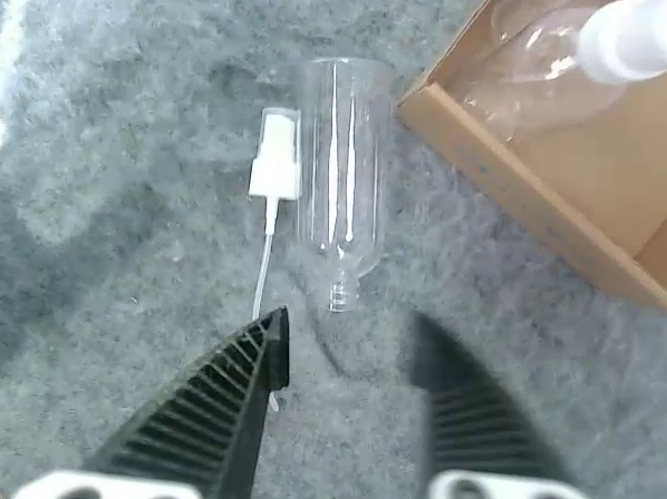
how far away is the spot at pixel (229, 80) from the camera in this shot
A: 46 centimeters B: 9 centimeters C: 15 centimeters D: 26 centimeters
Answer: D
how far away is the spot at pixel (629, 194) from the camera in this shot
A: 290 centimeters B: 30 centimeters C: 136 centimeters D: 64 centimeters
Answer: B
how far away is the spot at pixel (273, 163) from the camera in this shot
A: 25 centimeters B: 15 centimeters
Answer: A
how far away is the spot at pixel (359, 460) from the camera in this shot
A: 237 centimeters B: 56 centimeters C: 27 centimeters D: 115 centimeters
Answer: C
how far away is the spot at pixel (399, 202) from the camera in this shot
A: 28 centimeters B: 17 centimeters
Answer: A
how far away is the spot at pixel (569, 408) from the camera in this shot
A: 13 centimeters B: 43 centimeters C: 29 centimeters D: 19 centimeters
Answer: C
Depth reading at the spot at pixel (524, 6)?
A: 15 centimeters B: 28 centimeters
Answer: B
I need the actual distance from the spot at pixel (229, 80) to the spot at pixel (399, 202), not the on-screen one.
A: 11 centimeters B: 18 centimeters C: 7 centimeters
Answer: A
